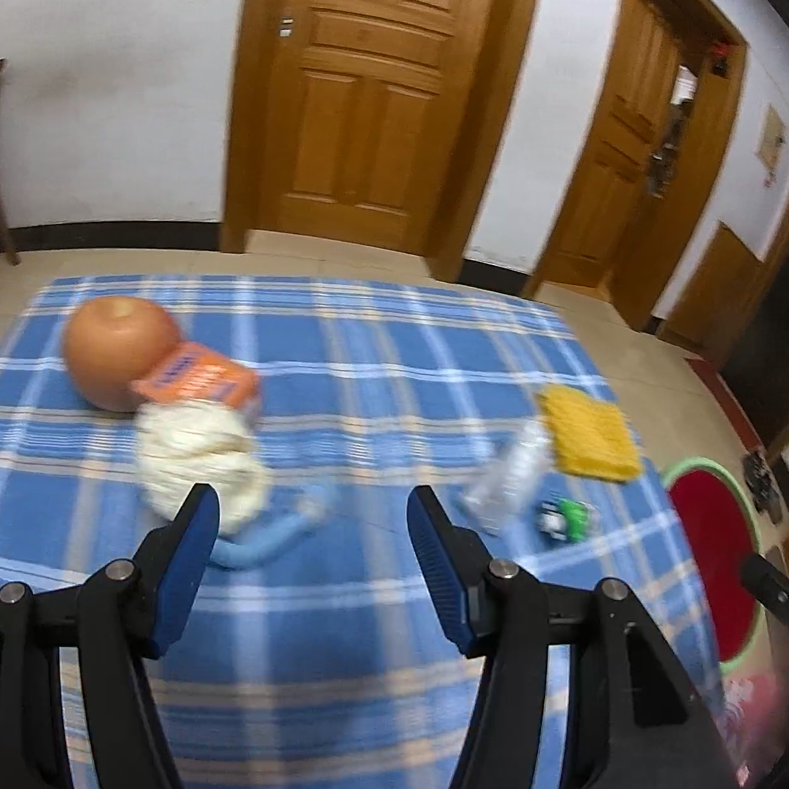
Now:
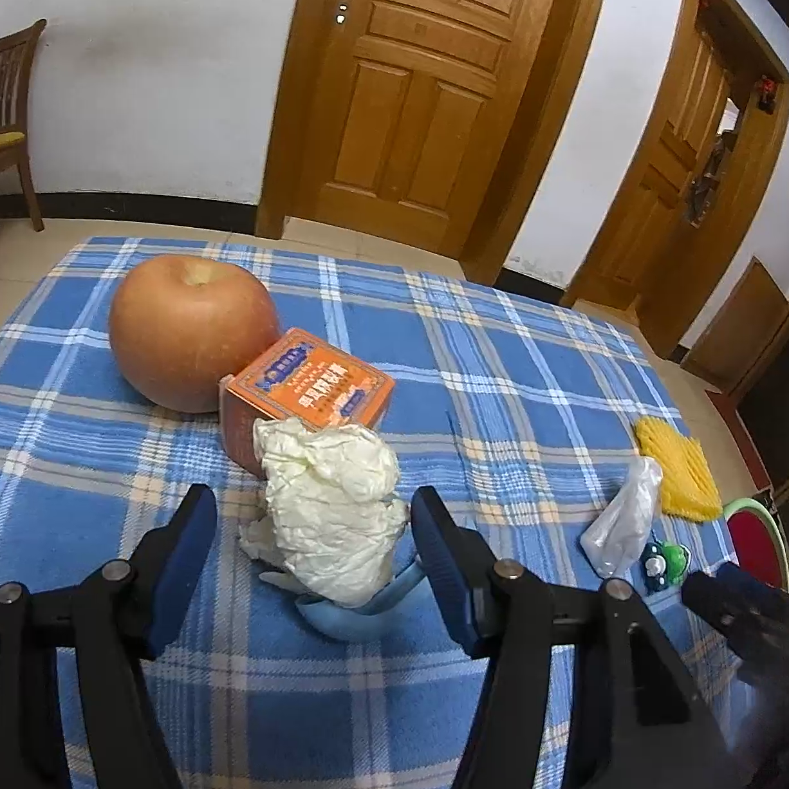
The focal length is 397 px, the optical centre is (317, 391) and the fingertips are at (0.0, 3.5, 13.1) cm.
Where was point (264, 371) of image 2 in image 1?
[160, 375]
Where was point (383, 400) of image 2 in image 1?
[249, 388]
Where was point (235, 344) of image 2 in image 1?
[145, 358]
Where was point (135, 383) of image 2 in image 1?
[85, 394]
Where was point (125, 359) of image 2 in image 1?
[77, 377]
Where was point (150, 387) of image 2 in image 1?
[93, 395]
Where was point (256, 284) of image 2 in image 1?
[160, 312]
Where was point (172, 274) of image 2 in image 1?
[99, 312]
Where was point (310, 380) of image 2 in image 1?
[191, 378]
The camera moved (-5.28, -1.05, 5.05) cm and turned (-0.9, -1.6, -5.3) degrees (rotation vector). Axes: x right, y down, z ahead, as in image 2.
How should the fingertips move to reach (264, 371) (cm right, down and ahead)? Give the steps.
Match in image 1: (160, 375)
Lens distortion: too large to triangulate
Depth by eye ≈ 14.0 cm
Right of the camera = (x - centre x) × depth / focal length = (264 - 317) × 14.0 / 397 = -1.9 cm
Down from the camera = (y - centre y) × depth / focal length = (371 - 391) × 14.0 / 397 = -0.7 cm
From the fingertips = (right, down, depth) - fingertips = (-1.9, -0.7, 14.0) - (0.0, 3.5, 13.1) = (-1.9, -4.2, 0.9) cm
Is that point where the fingertips would close? no
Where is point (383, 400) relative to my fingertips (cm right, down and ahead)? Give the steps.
Match in image 1: (249, 388)
Lens distortion: small
Corrected for the turn = (249, 388) rotated by (0.9, 1.6, 5.3) degrees = (261, 376)
Disparity in x = 261 - 383 = -122 px
Pixels from centre = 261 - 317 = -56 px
Depth = (focal length × move right - pixels from centre × move ahead) / disparity = (397 × (-5.28) - (-56) × 5.05) / (-122) = (-2096.16 - (-282.8)) / (-122) = -1813.36 / (-122) = 14.9 cm
Right of the camera = (x - centre x) × depth / focal length = (383 - 317) × 14.9 / 397 = 2.5 cm
Down from the camera = (y - centre y) × depth / focal length = (400 - 391) × 14.9 / 397 = 0.3 cm
From the fingertips = (right, down, depth) - fingertips = (2.5, 0.3, 14.9) - (0.0, 3.5, 13.1) = (2.5, -3.2, 1.8) cm
Is that point where the fingertips would close? no
